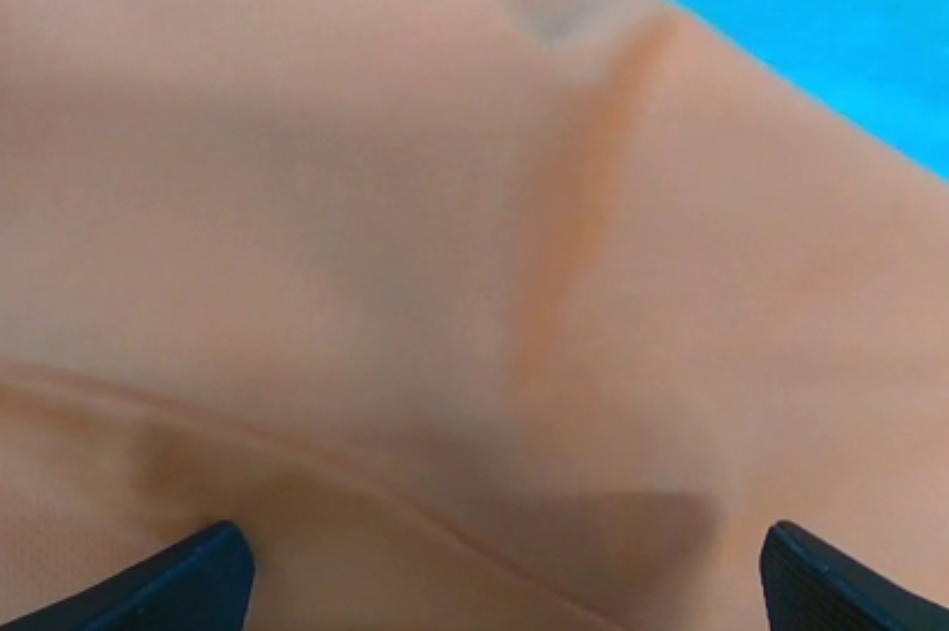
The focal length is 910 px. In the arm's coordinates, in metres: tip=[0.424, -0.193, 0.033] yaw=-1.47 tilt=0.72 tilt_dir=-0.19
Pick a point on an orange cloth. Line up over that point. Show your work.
Orange cloth: at (223, 198)
Where the gripper would land: (487, 526)
Gap right in the picture: about -0.041 m
Gap up in the picture: about 0.055 m
Picture right, in the arm's axes = (cos(yaw), sin(yaw)) = (cos(-1.47), sin(-1.47)) = (0.101, -0.995)
Picture up, in the arm's axes = (-sin(yaw), cos(yaw)) = (0.995, 0.101)
Move = gap right * picture right + gap up * picture up = -0.041 * (0.101, -0.995) + 0.055 * (0.995, 0.101) = (0.051, 0.046) m
Goal = tip + move = (0.424, -0.193) + (0.051, 0.046) = (0.475, -0.147) m
Distance to move = sqrt(0.051^2 + 0.046^2) = 0.069 m
Lined up already (within 0.02 m)? 0.069 >= 0.02, so no
